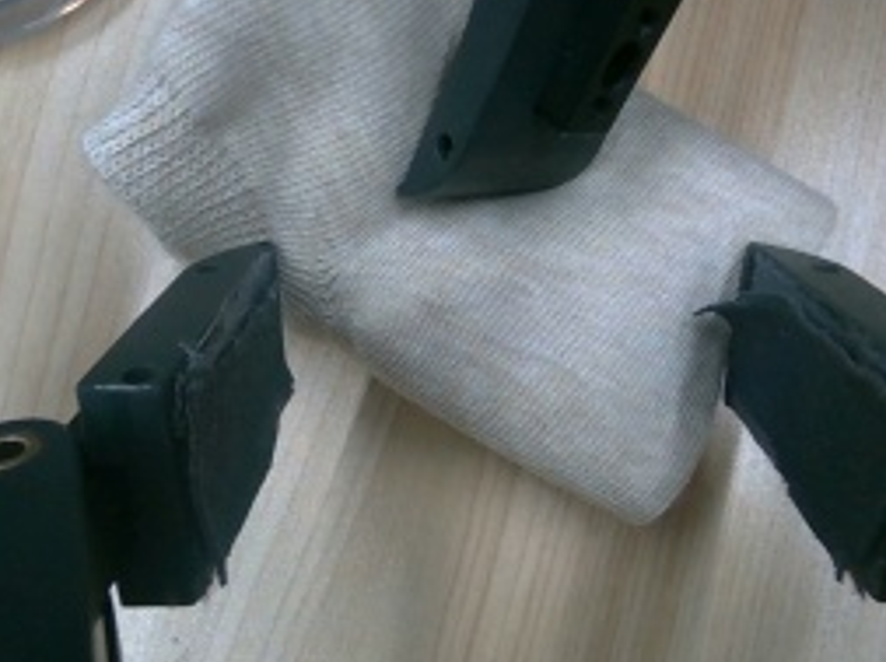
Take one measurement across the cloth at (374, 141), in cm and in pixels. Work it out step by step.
Actual size ≈ 7.5 cm
Edges: (179, 11), (720, 373)
Size in the image = √((720 - 179)² + (373 - 11)²) = 651 px
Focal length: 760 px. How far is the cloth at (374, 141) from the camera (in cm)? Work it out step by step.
Distance from the camera = focal length × actual size / size in the image = 760 × 7.5 / 651 = 8.8 cm
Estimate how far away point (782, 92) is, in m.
0.124
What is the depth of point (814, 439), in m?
0.073
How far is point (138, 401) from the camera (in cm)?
6.5
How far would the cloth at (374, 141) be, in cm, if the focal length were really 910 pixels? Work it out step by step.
Distance from the camera = focal length × actual size / size in the image = 910 × 7.5 / 651 = 10.5 cm
